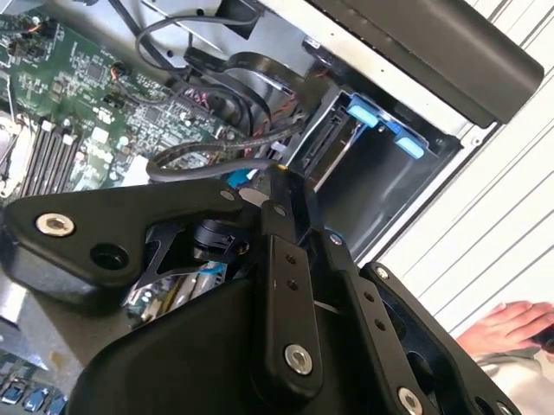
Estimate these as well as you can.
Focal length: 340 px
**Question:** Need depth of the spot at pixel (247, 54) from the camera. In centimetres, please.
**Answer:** 13.9 centimetres

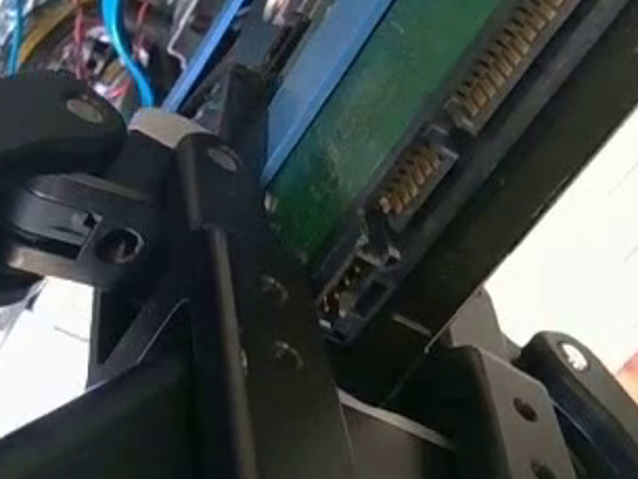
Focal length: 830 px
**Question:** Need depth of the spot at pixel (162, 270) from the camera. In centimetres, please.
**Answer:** 11.5 centimetres

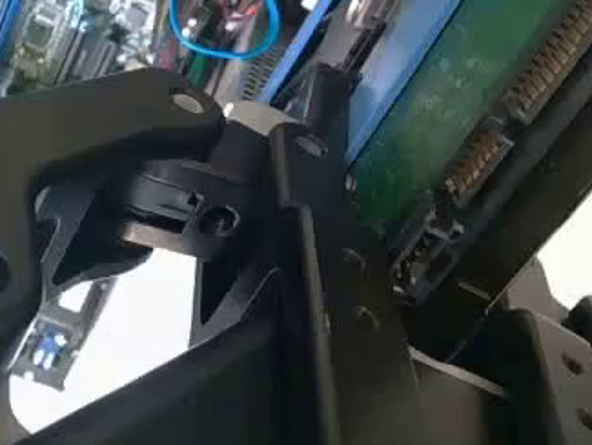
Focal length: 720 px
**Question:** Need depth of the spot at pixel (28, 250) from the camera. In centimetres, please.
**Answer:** 7.4 centimetres

